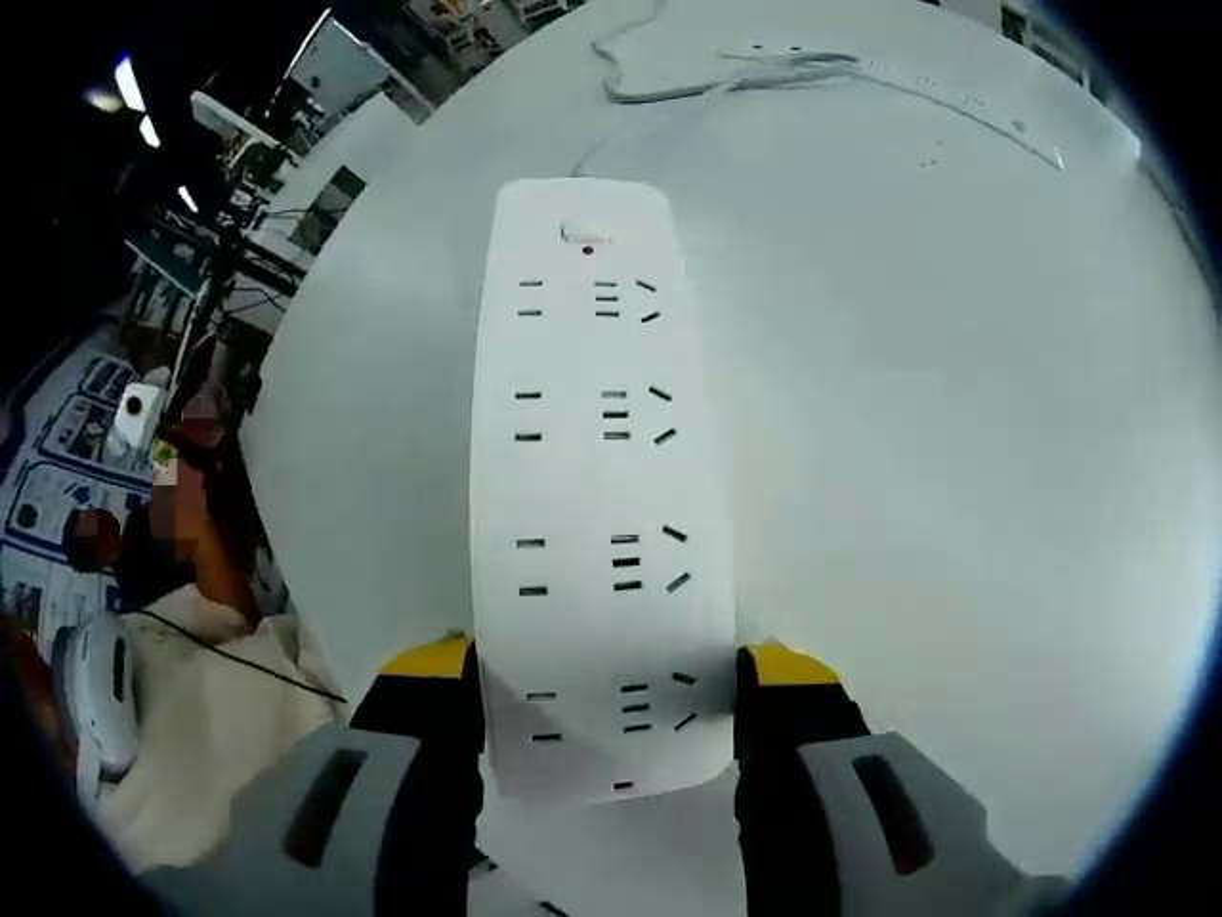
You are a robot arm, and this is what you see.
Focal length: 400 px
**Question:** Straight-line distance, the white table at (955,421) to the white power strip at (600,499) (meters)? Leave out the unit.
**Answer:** 0.131

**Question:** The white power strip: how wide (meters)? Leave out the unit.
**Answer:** 0.066

